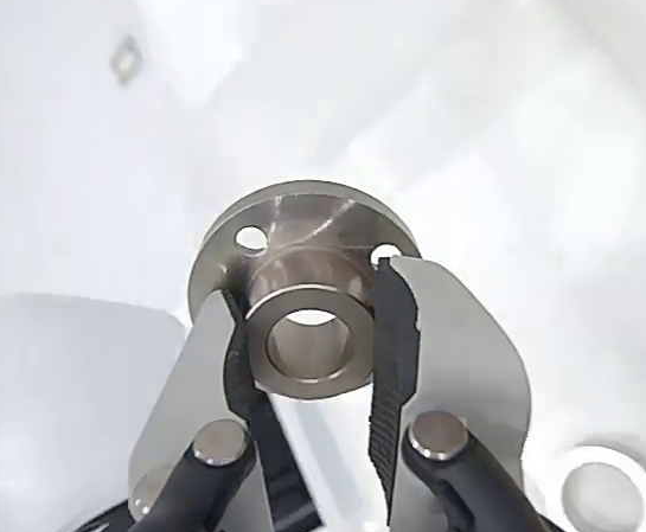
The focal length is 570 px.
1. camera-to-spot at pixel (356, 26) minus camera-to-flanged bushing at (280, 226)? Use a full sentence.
The spot at pixel (356, 26) is farther from the camera than the flanged bushing at (280, 226) by 23.5 cm.
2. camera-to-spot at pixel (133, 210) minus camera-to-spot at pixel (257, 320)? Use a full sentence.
The spot at pixel (133, 210) is farther from the camera than the spot at pixel (257, 320) by 152.4 cm.
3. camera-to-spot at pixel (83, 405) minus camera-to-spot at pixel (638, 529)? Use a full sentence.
The spot at pixel (83, 405) is farther from the camera than the spot at pixel (638, 529) by 16.6 cm.
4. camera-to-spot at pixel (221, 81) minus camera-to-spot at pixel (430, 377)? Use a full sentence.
The spot at pixel (221, 81) is farther from the camera than the spot at pixel (430, 377) by 34.4 cm.
